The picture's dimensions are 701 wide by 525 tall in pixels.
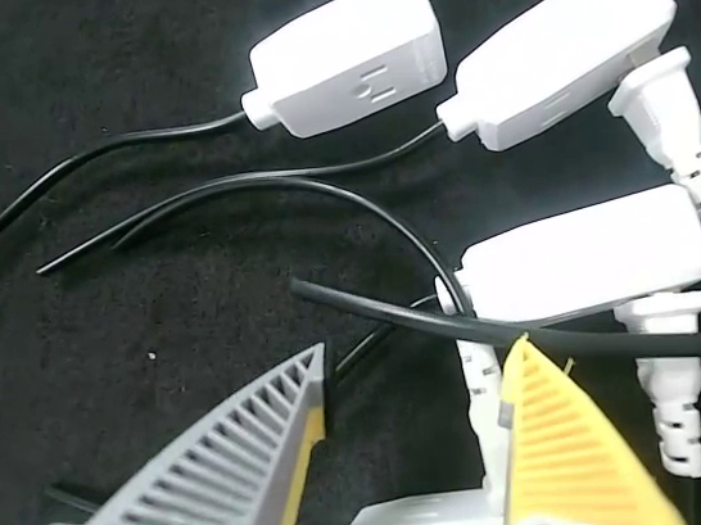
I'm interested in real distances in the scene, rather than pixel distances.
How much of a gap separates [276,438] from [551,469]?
0.044 m

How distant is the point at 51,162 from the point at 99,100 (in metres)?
0.025

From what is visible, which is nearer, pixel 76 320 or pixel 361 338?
pixel 361 338

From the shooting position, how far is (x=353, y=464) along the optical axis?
0.148 m

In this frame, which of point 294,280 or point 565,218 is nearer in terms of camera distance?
point 565,218

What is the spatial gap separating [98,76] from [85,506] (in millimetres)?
134

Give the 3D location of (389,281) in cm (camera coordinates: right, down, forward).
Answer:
(1.1, 0.5, 15.7)

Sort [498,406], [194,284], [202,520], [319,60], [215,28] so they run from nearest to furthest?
[202,520] < [498,406] < [319,60] < [194,284] < [215,28]

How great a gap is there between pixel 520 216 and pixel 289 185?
2.49 inches

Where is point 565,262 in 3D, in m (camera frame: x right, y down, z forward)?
(0.045, 0.000, 0.122)

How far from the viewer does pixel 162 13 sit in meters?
0.198

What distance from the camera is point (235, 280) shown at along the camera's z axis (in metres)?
0.168

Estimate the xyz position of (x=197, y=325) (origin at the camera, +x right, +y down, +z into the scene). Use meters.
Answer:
(-0.044, 0.018, 0.167)

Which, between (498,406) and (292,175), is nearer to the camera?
(498,406)

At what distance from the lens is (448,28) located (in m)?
0.172

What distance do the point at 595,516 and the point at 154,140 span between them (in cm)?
15.6

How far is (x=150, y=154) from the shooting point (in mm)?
185

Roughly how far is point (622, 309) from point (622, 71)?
5.8 cm

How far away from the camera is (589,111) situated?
0.511 ft

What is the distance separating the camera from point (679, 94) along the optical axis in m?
0.130

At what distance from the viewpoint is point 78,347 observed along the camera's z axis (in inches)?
6.87

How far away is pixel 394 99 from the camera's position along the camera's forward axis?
0.539ft

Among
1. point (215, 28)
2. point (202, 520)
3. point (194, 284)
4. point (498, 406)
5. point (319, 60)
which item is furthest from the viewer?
point (215, 28)
